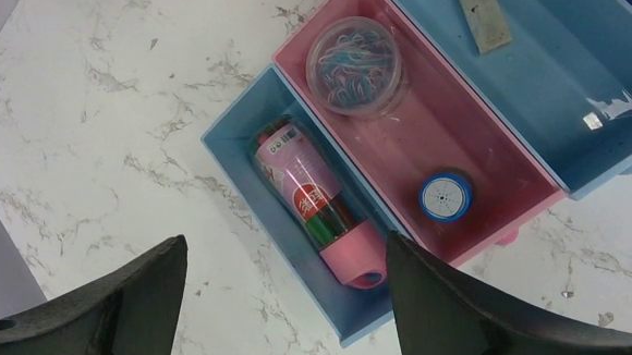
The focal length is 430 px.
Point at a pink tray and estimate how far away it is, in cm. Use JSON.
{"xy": [441, 129], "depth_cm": 29.7}
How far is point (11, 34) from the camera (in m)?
0.468
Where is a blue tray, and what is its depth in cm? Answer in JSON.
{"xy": [558, 85], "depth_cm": 26.7}
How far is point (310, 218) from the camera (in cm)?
29.5
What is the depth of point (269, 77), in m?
0.275
